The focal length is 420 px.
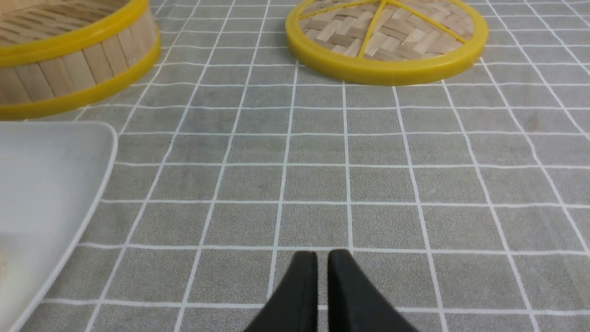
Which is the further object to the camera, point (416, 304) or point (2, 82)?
point (2, 82)

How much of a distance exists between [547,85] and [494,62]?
0.06 meters

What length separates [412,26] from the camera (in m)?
0.43

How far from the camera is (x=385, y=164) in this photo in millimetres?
320

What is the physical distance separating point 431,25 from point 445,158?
18.2 cm

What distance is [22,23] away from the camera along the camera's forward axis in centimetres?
47.1

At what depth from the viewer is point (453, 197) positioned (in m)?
0.29

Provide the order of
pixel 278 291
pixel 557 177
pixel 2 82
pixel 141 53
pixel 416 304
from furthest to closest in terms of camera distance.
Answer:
1. pixel 141 53
2. pixel 2 82
3. pixel 557 177
4. pixel 416 304
5. pixel 278 291

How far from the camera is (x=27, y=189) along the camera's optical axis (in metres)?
0.30

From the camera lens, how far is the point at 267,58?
0.45 metres

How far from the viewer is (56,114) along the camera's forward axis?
386 millimetres

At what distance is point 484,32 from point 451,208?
0.25m

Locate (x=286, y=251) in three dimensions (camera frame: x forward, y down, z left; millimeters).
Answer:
(263, 49, 11)

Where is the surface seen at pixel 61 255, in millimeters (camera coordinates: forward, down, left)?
(248, 48, 143)

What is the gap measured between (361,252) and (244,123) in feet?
0.54

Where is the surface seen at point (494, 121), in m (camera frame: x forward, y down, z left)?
(0.354, -0.044, -0.160)

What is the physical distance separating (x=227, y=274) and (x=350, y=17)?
315 millimetres

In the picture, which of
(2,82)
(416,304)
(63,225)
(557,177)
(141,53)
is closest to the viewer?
(416,304)

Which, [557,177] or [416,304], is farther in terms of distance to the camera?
[557,177]

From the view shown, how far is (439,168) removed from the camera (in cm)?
31.5

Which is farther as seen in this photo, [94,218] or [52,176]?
[52,176]

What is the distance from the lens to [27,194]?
30.1 centimetres
